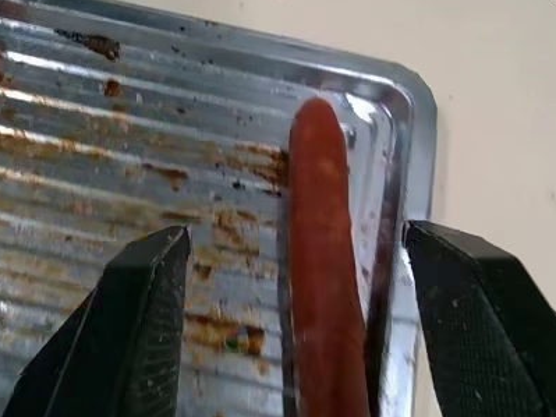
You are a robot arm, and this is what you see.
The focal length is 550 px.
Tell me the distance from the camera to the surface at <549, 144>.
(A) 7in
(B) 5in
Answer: A
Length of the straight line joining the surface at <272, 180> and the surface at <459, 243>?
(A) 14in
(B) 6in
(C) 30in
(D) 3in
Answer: D
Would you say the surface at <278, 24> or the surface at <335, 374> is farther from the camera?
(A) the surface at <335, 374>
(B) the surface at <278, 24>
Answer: B
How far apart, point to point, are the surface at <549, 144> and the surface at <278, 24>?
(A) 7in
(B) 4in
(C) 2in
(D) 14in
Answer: B
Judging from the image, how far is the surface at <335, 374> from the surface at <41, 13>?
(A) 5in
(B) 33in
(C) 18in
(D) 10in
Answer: A
